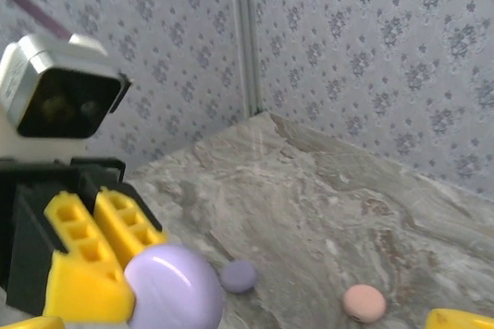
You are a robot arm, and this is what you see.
If this photo were rotated 90 degrees counterclockwise, would the pink case @ (364, 301) end up nearer the top or bottom?
1. bottom 2. top
2
Which way, left or right, should you tell someone standing in front of the camera and facing it to turn so the pink case @ (364, 301) is straight ahead?
1. right 2. left
2
